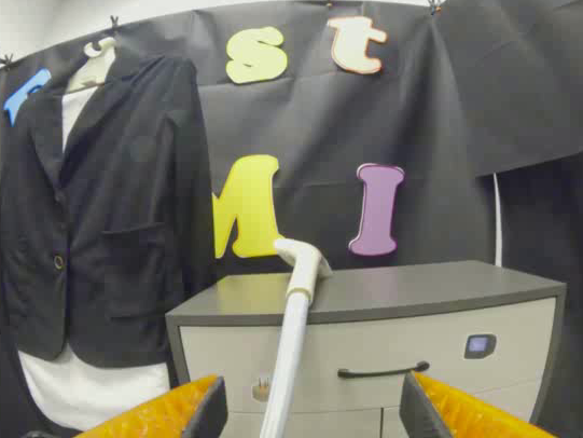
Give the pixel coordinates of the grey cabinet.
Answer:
[419,288]

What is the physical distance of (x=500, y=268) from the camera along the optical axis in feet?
1.88

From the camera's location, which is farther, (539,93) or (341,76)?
(341,76)

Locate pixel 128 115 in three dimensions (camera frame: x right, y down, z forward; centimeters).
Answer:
(-28.8, -21.0, 53.7)

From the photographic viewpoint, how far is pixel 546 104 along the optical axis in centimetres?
60.7

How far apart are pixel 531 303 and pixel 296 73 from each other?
0.99m

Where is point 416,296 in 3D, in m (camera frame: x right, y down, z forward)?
(0.167, 0.118, 0.436)

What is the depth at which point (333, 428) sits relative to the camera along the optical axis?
0.39m

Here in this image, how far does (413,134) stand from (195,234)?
0.79 meters

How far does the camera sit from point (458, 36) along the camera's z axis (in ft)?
2.94

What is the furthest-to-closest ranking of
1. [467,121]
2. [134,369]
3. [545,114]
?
1. [467,121]
2. [545,114]
3. [134,369]

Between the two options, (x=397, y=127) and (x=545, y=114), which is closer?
(x=545, y=114)

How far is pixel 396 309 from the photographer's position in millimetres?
392

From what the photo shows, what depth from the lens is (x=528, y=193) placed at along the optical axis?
81.9 centimetres

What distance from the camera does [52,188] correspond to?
0.49 meters

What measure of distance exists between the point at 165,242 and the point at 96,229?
12.3 cm

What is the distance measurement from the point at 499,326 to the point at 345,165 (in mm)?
750

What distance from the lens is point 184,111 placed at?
569 millimetres
